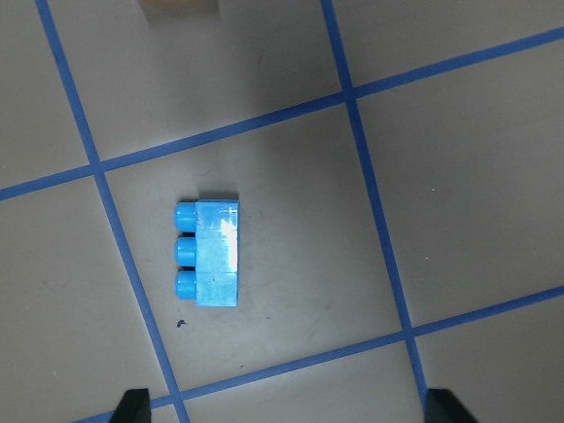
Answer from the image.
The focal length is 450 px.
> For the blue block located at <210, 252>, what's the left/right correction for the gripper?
Left: 5.1 centimeters.
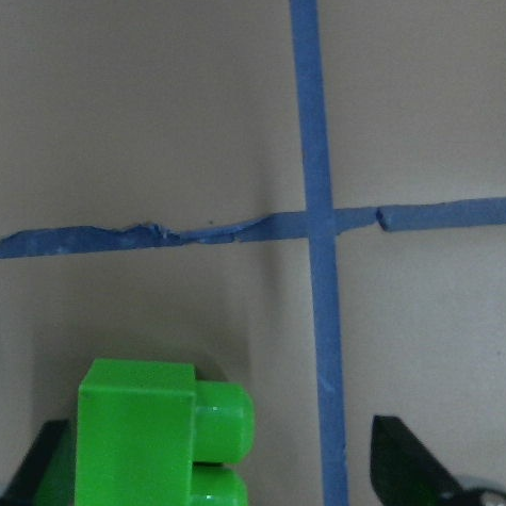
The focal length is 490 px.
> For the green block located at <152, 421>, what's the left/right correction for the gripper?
Left: 2.1 centimeters.
